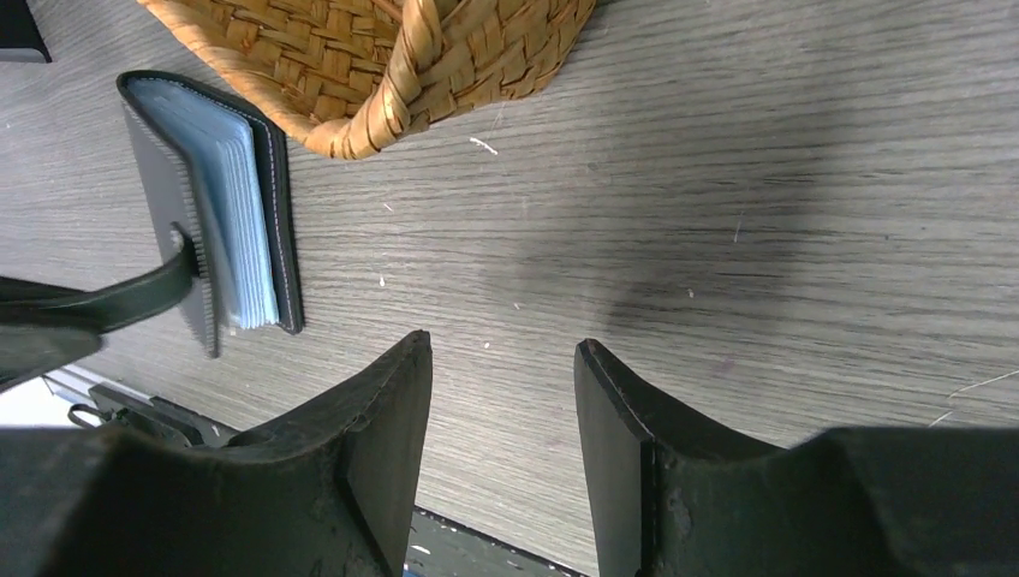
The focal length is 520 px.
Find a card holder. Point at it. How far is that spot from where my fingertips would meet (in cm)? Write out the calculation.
Where the fingertips would meet: pixel (501, 349), depth ≈ 14.9 cm
Card holder: pixel (207, 143), depth ≈ 19.6 cm
Forward = object depth - fingertip depth = 19.6 - 14.9 = 4.7 cm
Right of the fingertips ≈ -11.3 cm
Down from the fingertips ≈ -7.3 cm
Total distance = √(forward² + right² + down²) = √(4.7² + (-11.3)² + (-7.3)²) = 14.3 cm
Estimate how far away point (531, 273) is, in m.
0.16
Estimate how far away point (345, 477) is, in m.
0.07
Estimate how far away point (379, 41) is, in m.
0.13
